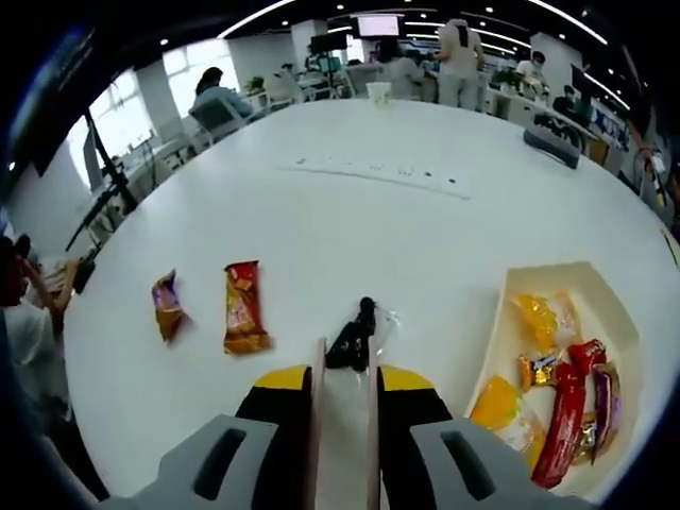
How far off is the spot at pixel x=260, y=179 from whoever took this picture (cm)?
roughly 26.6cm

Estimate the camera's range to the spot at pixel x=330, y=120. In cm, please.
roughly 41.6cm

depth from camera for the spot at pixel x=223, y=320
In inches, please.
roughly 5.6in

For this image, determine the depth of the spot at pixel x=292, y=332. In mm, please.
roughly 136mm

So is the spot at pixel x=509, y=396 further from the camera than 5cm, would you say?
yes

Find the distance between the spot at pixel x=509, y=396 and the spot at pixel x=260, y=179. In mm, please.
roughly 323mm

